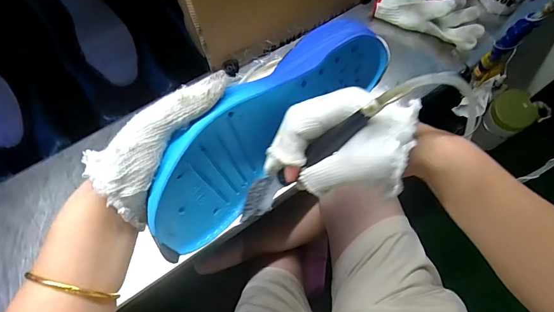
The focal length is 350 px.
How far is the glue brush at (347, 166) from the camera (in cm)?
28.1
